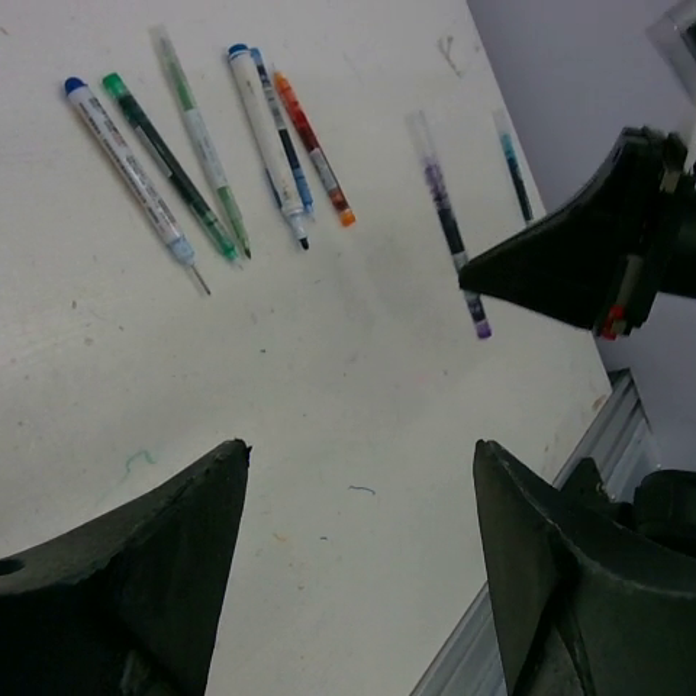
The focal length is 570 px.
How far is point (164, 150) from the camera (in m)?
0.312
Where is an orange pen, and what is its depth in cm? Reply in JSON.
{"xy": [284, 90], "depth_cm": 39.1}
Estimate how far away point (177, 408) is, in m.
0.297
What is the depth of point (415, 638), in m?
0.387
